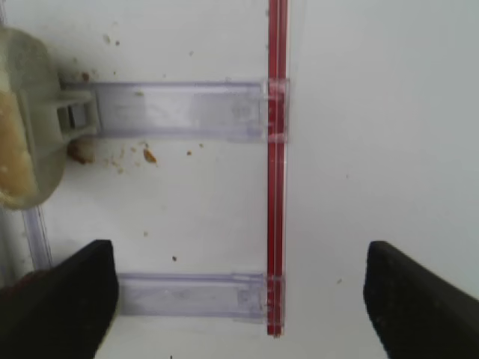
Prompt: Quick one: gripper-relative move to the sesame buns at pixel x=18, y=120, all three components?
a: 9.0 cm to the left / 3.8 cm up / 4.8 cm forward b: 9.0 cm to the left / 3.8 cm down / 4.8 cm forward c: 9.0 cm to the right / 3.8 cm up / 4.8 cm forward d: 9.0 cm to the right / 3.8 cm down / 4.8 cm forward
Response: a

